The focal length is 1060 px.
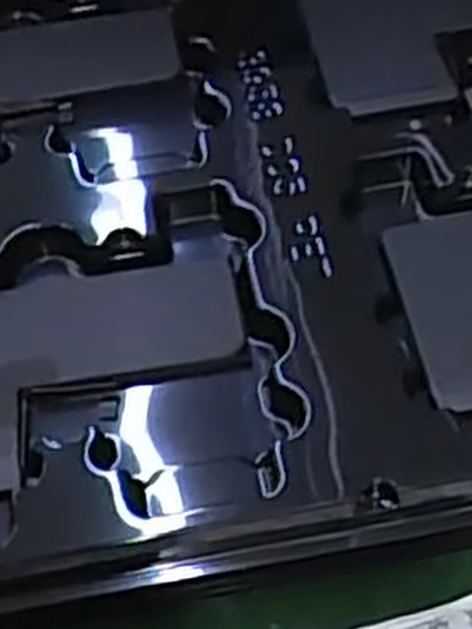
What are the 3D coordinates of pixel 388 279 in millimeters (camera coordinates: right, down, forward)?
(39, -9, 274)

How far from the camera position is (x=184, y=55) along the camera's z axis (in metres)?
0.33

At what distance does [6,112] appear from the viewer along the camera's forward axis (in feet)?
1.05

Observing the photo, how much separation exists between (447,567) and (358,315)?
6.5 centimetres

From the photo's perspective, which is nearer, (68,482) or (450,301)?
(68,482)

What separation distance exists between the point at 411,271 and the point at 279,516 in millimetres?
77

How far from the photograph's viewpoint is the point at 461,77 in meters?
0.32

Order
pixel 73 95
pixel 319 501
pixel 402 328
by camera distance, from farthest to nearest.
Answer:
1. pixel 73 95
2. pixel 402 328
3. pixel 319 501

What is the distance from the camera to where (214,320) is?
272mm

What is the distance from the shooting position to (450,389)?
258 mm

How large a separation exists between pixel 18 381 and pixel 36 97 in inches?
3.87

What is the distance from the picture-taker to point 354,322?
0.26 meters

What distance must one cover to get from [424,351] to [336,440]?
0.04 metres

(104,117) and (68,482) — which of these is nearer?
(68,482)

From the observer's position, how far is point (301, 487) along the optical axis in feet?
0.79

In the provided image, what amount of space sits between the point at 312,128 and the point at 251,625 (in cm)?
13.8

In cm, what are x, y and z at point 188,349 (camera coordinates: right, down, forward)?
(-1.2, 0.9, 27.0)

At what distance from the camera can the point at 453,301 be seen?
27.2cm

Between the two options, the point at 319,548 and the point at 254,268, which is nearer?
the point at 319,548

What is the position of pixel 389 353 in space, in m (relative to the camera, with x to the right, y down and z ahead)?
(0.037, 0.010, 0.260)

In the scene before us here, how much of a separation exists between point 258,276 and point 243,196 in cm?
2.4

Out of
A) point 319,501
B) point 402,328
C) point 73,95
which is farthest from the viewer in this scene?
point 73,95

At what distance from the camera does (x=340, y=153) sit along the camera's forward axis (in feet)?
0.98
